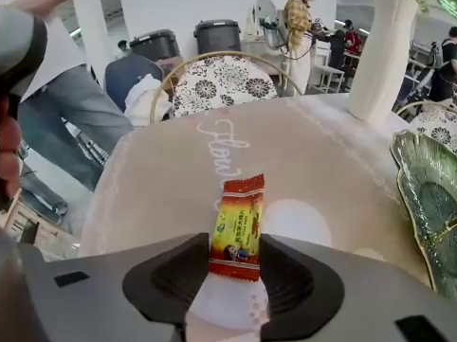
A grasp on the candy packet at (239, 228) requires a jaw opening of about 3.6 centimetres.
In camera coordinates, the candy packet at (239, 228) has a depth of 10.5 centimetres.
